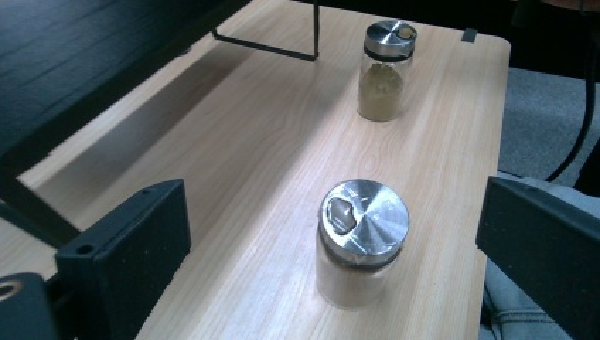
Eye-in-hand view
(1) Which one is deeper in the image, the spot at pixel (314, 143) or the spot at pixel (529, 148)?
[A] the spot at pixel (529, 148)
[B] the spot at pixel (314, 143)
Solution: [A]
(2) I want to know how far the spot at pixel (256, 84) is from the camera.
[A] 425 mm
[B] 627 mm
Solution: [B]
(3) How far away from the viewer does the spot at pixel (365, 207) sit?
[A] 133 mm
[B] 560 mm
[C] 273 mm
Solution: [C]
(4) Compare the spot at pixel (251, 148) with the spot at pixel (331, 68): which one is closer to the camera?
[A] the spot at pixel (251, 148)
[B] the spot at pixel (331, 68)
Solution: [A]
(5) Work out how far the spot at pixel (367, 108) is from the camera's viewpoint.
[A] 294 mm
[B] 536 mm
Solution: [B]
(6) Give the 3D distance separating the spot at pixel (331, 68) and the spot at pixel (251, 148).
[A] 1532 mm
[B] 490 mm
[C] 277 mm
[D] 866 mm
Solution: [C]
(7) Straight-line distance, the spot at pixel (365, 207) to the spot at pixel (314, 143)?
[A] 259 mm
[B] 560 mm
Solution: [A]
